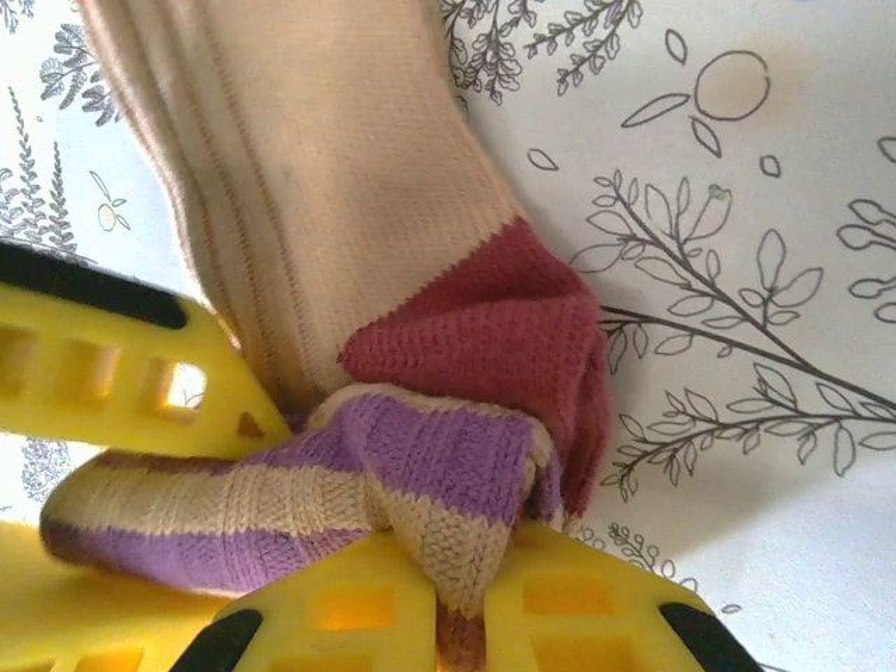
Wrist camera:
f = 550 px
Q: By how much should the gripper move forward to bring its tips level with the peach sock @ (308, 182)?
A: 4.0 cm
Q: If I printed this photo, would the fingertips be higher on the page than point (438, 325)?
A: no
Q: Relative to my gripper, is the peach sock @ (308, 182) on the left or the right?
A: left
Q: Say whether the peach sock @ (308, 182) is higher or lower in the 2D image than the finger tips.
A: higher
